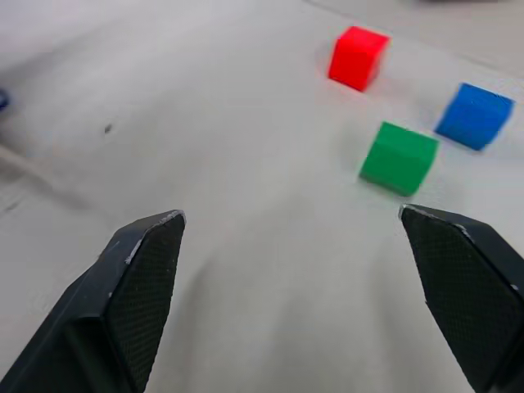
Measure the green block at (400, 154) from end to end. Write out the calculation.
True size ≈ 3.2 cm
Edge pixels: (387, 187), (411, 131)
Apparent size = √((411 - 387)² + (187 - 131)²) = 61 px
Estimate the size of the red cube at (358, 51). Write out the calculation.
True size ≈ 4.0 cm
Edge pixels: (348, 84), (366, 30)
Apparent size = √((366 - 348)² + (84 - 30)²) = 57 px
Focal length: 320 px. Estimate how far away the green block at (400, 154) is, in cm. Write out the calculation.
Depth = focal length · true size / apparent size = 320 · 3.2 / 61 = 16.8 cm
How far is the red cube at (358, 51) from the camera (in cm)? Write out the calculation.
Depth = focal length · true size / apparent size = 320 · 4.0 / 57 = 22.5 cm
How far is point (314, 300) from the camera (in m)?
0.131
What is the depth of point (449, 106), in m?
0.195
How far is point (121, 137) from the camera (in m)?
0.187
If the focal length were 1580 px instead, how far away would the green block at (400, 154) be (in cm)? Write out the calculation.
Depth = focal length · true size / apparent size = 1580 · 3.2 / 61 = 82.9 cm
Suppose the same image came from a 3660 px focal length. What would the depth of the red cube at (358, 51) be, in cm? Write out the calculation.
Depth = focal length · true size / apparent size = 3660 · 4.0 / 57 = 256.8 cm
